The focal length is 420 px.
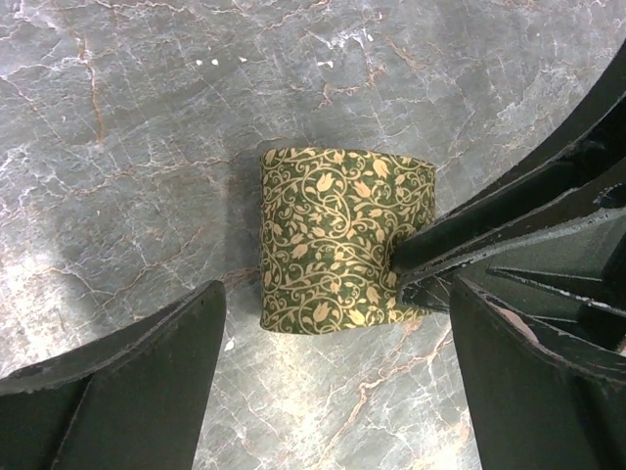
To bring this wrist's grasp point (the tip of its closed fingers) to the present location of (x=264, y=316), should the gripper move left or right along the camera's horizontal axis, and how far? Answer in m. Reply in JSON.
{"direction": "left", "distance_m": 0.028}

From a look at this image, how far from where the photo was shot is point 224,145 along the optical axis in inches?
7.91

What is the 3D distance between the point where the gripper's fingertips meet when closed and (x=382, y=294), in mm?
31

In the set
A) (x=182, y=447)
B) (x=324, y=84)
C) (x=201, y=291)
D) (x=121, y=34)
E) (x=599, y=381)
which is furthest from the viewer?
(x=324, y=84)

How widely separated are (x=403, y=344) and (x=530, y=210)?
121mm

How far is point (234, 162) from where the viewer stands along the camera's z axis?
0.666 feet

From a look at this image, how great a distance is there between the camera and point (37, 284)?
0.561 feet

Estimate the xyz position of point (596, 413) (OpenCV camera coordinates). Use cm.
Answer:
(4.3, 2.7, 6.1)

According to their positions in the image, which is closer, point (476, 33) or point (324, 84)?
point (324, 84)

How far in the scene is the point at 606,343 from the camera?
144 mm

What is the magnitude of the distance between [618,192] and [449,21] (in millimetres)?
183

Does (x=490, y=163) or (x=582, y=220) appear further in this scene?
(x=490, y=163)

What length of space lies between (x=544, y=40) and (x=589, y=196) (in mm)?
230

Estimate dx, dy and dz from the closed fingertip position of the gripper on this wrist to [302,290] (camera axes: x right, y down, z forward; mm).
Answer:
(-12, 3, 18)

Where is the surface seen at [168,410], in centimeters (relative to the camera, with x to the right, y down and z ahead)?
(-3.4, 4.2, 10.2)

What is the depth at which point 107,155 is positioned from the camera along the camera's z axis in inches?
7.13

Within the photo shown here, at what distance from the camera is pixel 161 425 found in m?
0.098

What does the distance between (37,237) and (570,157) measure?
0.202 m

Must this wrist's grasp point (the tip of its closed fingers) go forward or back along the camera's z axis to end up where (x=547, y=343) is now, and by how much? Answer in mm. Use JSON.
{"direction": "back", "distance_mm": 62}

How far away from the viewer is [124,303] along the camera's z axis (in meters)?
0.184

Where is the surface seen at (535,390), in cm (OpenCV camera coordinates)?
(4.4, 3.1, 8.1)

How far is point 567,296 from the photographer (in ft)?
0.463

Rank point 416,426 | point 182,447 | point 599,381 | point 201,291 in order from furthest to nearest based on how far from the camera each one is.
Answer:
point 416,426
point 201,291
point 182,447
point 599,381

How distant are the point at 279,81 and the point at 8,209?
12.7 centimetres

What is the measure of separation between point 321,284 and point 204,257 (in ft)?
0.205

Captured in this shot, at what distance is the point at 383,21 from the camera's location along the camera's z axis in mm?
238

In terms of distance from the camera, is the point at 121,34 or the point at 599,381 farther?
the point at 121,34
